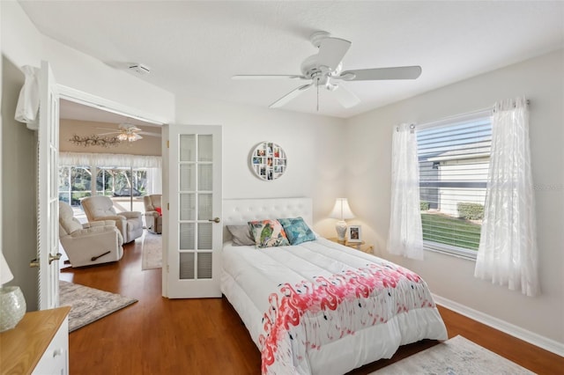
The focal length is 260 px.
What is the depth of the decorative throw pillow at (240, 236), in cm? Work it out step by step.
Edges: (226, 226), (254, 245)
Actual size ~ 43.4 cm
Size in the image = sqrt((254 - 226)**2 + (245 - 226)**2) = 34 px
Depth = focal length * actual size / size in the image = 260 * 43.4 / 34 = 331.9 cm
